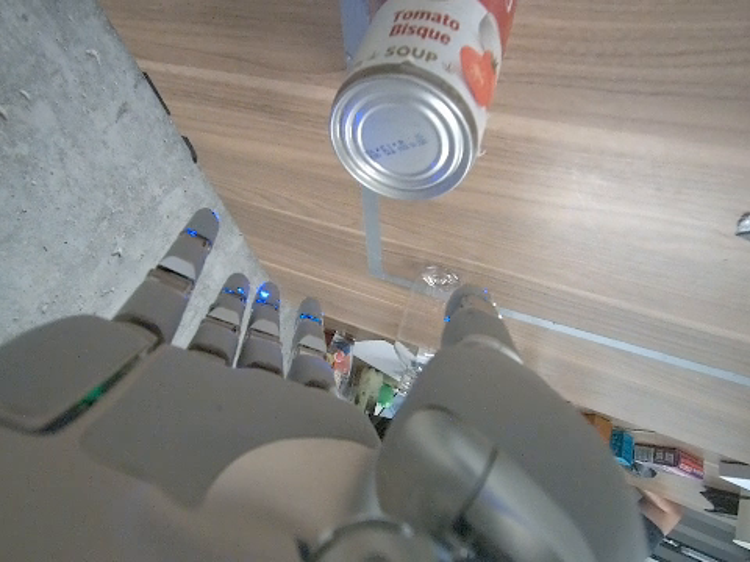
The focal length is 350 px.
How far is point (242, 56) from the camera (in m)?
0.272
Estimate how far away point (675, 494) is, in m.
1.004
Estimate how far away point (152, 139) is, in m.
0.359
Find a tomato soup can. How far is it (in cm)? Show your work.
Position in the image: (416, 94)
Edge pixels: (350, 73), (488, 107)
Size in pixels = √((488 − 350)² + (107 − 73)²) = 142 px
True size ≈ 5.5 cm
Distance from the camera = focal length × true size / size in pixels = 350 × 5.5 / 142 = 13.6 cm
